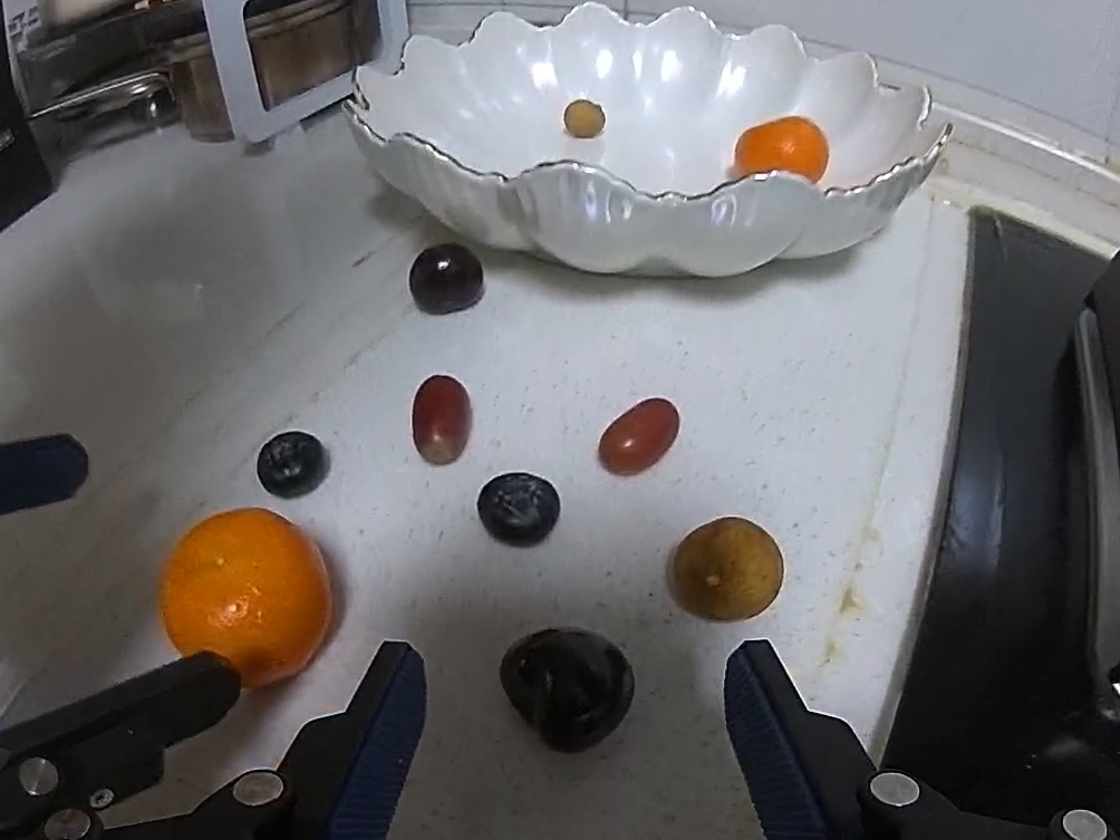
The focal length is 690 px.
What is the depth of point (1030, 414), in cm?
21.8
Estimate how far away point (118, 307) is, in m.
0.288
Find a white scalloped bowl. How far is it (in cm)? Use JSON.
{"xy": [644, 205], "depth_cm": 20.3}
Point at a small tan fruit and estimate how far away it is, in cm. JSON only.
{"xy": [585, 118], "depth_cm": 35.2}
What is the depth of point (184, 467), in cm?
21.4
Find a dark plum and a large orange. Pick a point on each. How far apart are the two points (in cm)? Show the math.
Dark plum: pixel (568, 687), depth ~ 14.1 cm
Large orange: pixel (248, 596), depth ~ 14.4 cm
Difference across the image ~ 7.6 cm
Depth difference = 14.4 - 14.1 = 0.3 cm
Distance = sqrt(difference across the image**2 + depth difference**2) = sqrt(7.6**2 + 0.3**2) = 7.6 cm
